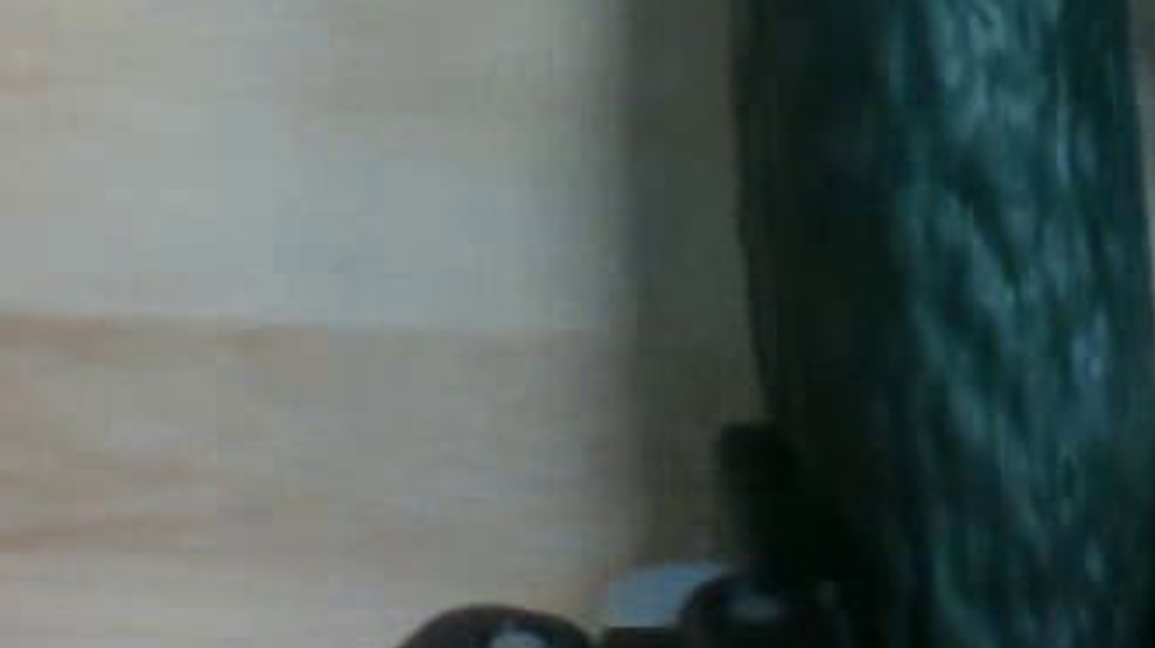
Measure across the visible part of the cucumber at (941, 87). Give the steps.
Real size ≈ 3.1 cm
Edges: (737, 99), (1132, 76)
Size in pixels = √((1132 - 737)² + (99 - 76)²) = 396 px
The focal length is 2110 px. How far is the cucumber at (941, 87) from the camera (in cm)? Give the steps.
Distance from the camera = focal length · real size / size in pixels = 2110 · 3.1 / 396 = 16.5 cm
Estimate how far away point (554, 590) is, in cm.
20.9
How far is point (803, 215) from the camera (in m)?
0.162
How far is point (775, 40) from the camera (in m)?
0.167
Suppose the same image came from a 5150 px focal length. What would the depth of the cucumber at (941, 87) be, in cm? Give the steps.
Distance from the camera = focal length · real size / size in pixels = 5150 · 3.1 / 396 = 40.3 cm
